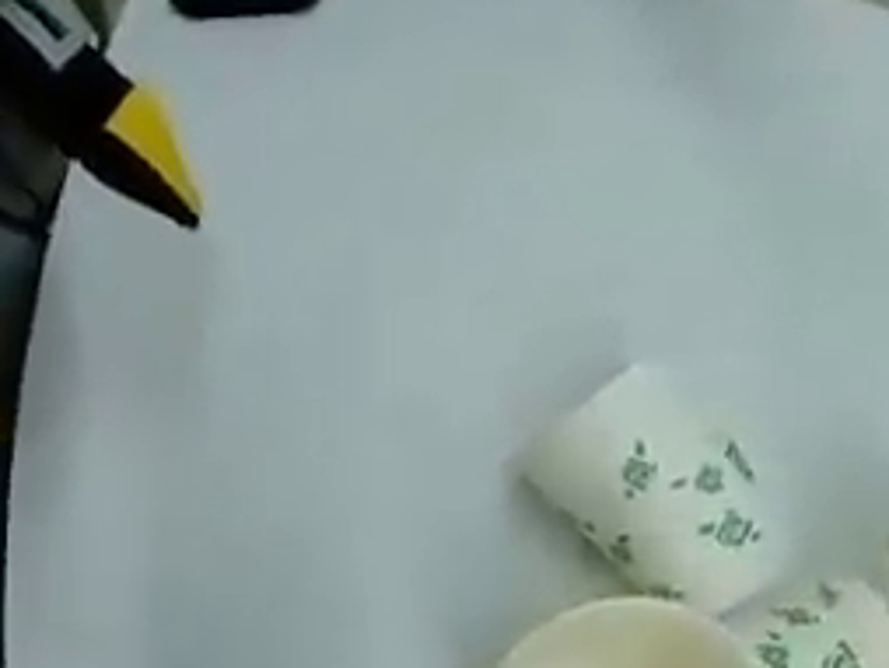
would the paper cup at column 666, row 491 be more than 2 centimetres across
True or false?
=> True.
